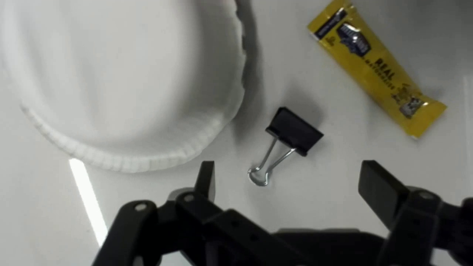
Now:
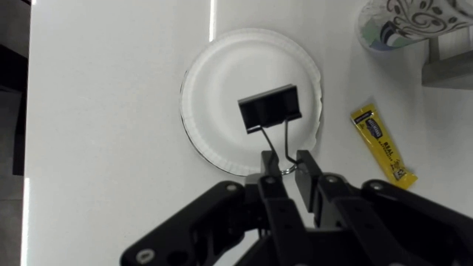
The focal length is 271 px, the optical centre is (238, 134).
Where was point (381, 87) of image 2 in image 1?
out of view
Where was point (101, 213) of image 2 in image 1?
out of view
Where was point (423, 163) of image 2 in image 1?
[457, 76]
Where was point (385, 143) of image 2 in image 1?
[379, 61]
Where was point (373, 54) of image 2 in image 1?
out of view
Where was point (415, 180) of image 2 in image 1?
[442, 110]
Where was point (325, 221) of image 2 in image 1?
on the gripper
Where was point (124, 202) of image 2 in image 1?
[4, 233]
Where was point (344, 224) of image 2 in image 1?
on the gripper
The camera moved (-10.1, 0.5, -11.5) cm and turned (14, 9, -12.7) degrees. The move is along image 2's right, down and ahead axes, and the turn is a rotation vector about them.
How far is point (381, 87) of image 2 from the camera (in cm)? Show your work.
In image 1: out of view, so can't triangulate
Estimated depth ≈ 31.8 cm
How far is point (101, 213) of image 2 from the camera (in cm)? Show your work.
In image 1: out of view, so can't triangulate
Estimated depth ≈ 25.9 cm
